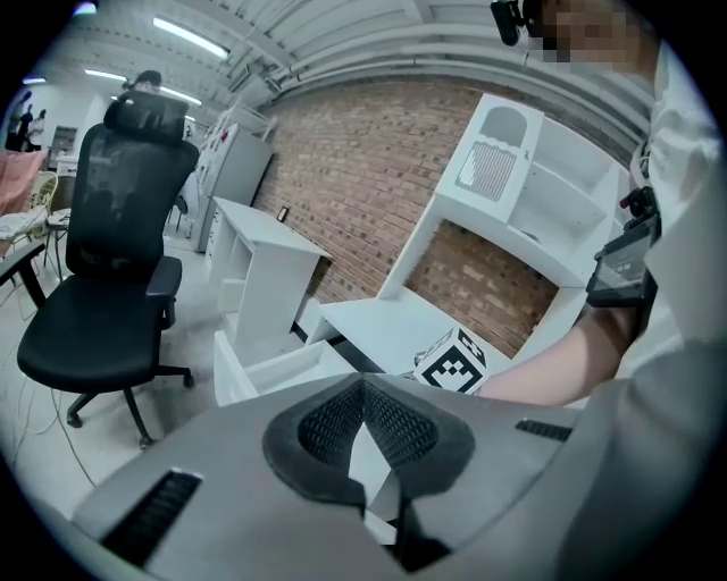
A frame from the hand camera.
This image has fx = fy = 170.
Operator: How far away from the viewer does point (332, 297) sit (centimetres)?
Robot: 128.3 cm
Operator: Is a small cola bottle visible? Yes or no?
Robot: No
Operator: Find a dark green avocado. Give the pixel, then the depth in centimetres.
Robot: This photo doesn't show any dark green avocado.
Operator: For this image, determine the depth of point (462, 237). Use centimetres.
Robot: 83.5 cm
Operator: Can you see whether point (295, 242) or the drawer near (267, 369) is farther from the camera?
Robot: Point (295, 242)
